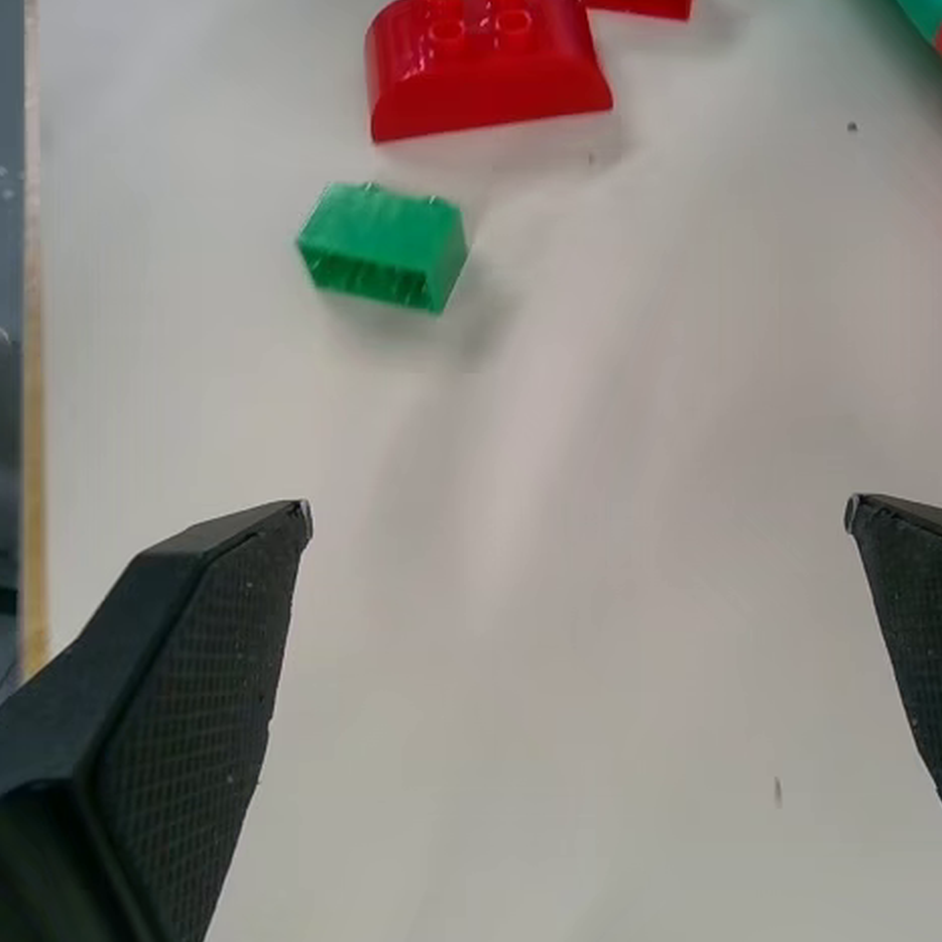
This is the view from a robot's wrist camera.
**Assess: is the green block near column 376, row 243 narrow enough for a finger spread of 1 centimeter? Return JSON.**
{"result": false}

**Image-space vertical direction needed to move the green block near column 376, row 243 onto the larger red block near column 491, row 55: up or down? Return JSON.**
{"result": "up"}

